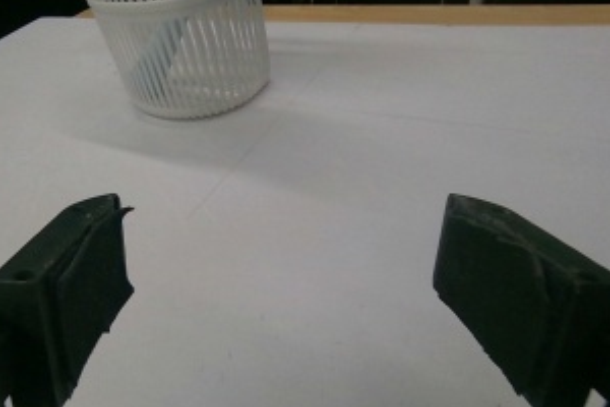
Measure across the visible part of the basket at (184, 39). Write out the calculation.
Real size ~ 11.8 cm
Opposite edges: (106, 41), (265, 41)
Apparent size = 265 - 106 = 159 px
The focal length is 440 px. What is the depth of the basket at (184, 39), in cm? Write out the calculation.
Distance = focal length * real size / apparent size = 440 * 11.8 / 159 = 32.7 cm
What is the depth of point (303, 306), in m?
0.203
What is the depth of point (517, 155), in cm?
24.8
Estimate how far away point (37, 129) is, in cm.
39.1
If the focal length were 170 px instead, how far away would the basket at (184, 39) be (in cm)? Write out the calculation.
Distance = focal length * real size / apparent size = 170 * 11.8 / 159 = 12.6 cm
